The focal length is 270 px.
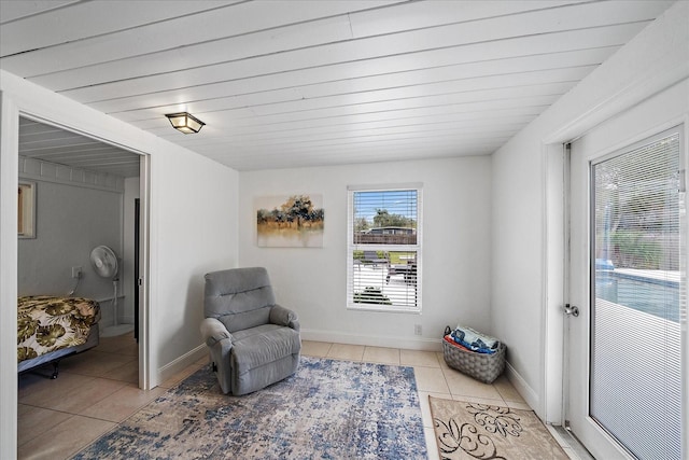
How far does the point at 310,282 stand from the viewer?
354 centimetres

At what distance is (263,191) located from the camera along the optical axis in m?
3.69

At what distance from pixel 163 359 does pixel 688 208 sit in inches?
144

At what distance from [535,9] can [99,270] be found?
5.13 m

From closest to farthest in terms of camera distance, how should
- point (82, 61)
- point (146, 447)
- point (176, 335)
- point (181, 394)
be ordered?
point (82, 61)
point (146, 447)
point (181, 394)
point (176, 335)

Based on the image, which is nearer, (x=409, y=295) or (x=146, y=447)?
(x=146, y=447)

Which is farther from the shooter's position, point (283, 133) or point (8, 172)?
point (283, 133)

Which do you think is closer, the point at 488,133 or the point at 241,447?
the point at 241,447

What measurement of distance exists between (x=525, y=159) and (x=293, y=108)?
1920 millimetres

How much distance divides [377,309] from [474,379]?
1205mm

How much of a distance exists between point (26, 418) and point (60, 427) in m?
0.36

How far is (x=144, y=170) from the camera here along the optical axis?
2.40m

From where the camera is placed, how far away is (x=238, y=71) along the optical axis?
1.45 metres

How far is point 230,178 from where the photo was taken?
142 inches

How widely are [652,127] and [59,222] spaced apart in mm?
5644

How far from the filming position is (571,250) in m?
1.91

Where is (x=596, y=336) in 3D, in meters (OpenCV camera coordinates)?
(1.58, 0.67, 1.69)

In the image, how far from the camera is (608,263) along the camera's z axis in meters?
1.61

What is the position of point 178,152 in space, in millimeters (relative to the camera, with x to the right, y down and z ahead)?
(-1667, -777, 2713)

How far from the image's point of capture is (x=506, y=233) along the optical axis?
104 inches

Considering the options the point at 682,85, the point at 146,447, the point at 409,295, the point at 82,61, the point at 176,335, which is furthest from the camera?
the point at 409,295

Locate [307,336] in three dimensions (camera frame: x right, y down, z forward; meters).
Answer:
(-0.48, 1.39, 3.52)

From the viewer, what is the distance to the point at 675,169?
48.1 inches
